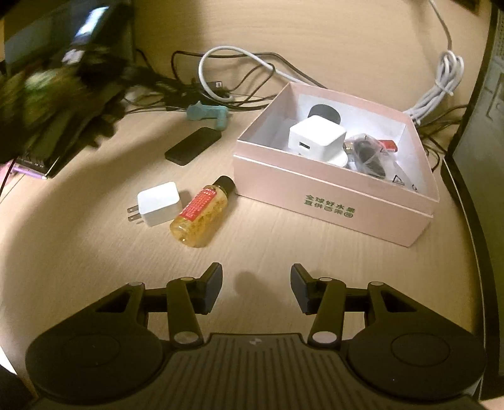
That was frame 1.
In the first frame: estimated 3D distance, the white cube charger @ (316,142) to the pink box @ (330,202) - 5.9 cm.
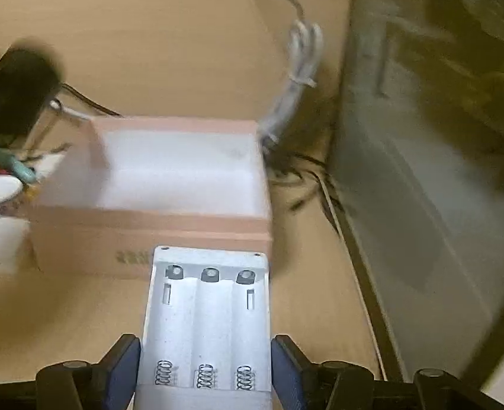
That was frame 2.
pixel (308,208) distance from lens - 50.7 cm.
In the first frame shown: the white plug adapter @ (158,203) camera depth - 21.2 cm.
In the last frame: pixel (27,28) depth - 46.8 cm.
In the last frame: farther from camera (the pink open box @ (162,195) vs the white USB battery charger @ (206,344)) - The pink open box.
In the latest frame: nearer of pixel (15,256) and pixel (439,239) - Pixel (439,239).
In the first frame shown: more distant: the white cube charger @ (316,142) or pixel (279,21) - Pixel (279,21).
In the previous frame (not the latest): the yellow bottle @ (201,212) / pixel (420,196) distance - 19.2 cm.
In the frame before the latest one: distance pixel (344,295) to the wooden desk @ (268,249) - 12.8 cm.
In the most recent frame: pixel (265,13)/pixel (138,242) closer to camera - Pixel (138,242).
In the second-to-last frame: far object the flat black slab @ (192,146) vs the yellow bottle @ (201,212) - The flat black slab.
